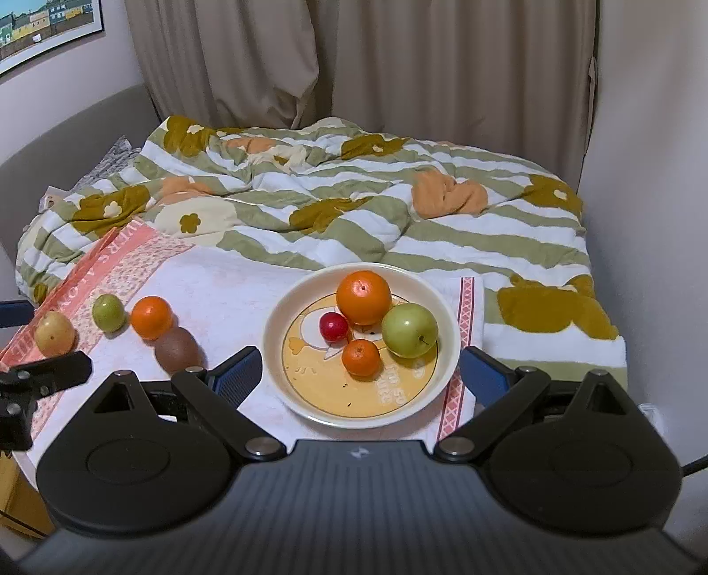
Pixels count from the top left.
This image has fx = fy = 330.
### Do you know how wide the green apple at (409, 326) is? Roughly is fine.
5 cm.

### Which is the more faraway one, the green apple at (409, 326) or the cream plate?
The cream plate.

